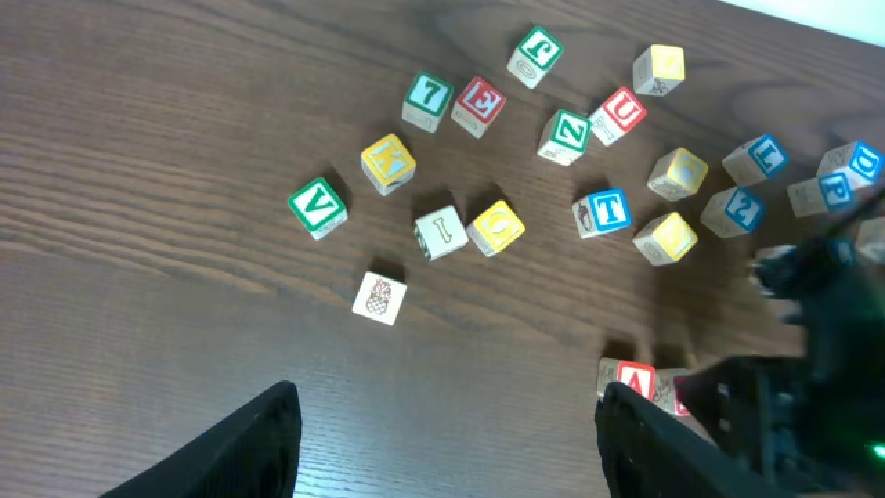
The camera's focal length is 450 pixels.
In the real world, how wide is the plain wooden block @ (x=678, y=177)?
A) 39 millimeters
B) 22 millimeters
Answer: A
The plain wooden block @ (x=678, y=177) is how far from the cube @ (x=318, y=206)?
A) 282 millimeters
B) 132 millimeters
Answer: A
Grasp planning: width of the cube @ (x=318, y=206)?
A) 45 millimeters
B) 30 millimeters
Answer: B
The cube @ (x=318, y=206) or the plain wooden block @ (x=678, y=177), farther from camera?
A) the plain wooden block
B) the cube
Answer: A
